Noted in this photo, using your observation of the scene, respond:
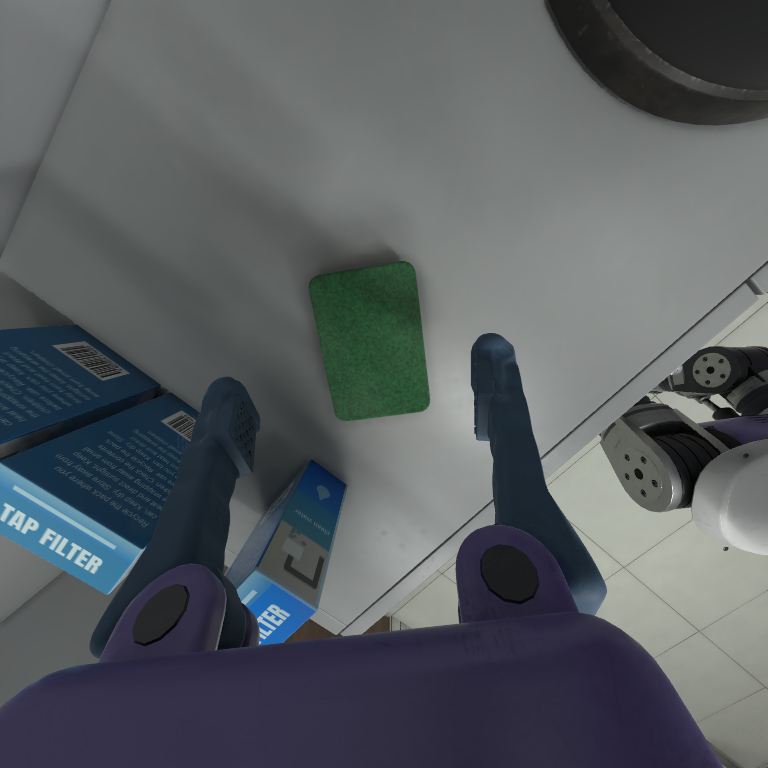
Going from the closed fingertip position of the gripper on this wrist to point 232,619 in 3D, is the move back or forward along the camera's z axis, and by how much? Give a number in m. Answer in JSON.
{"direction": "back", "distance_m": 0.075}

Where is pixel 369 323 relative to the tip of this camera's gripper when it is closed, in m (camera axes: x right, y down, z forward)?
(0.002, -0.036, 0.042)

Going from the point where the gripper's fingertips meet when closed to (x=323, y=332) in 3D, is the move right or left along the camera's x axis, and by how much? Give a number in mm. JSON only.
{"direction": "left", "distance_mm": 26}

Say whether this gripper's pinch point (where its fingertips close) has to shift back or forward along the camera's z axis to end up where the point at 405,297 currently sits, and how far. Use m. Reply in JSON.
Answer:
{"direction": "forward", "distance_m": 0.037}

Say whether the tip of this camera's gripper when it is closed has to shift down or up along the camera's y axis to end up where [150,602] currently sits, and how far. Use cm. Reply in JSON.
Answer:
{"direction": "down", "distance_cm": 4.3}

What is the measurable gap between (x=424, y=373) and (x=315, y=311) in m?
0.078

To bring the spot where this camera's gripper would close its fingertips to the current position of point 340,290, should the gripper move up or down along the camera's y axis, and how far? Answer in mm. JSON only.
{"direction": "up", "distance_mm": 54}

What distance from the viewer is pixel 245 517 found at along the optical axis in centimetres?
25.8

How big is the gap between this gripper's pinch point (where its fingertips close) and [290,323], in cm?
10.3

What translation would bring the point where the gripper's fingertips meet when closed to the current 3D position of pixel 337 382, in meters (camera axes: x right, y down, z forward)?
(-0.019, 0.000, 0.053)

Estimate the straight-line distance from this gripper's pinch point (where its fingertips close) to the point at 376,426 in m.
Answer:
0.101

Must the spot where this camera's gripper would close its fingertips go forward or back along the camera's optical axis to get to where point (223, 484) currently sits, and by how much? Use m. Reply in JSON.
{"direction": "back", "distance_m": 0.040}

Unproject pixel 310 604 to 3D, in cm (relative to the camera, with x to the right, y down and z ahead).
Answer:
(-3.7, 11.1, 14.6)

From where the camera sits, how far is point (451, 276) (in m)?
0.199

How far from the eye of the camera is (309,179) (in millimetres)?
185

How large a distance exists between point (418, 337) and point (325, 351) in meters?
0.059

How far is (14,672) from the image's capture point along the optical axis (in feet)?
2.186

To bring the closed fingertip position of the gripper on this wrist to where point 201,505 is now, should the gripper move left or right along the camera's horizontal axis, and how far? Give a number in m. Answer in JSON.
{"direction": "left", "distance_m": 0.038}

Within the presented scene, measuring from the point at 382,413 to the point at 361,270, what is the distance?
90mm

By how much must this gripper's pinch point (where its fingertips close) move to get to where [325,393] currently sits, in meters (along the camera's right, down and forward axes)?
(-0.034, 0.009, 0.089)
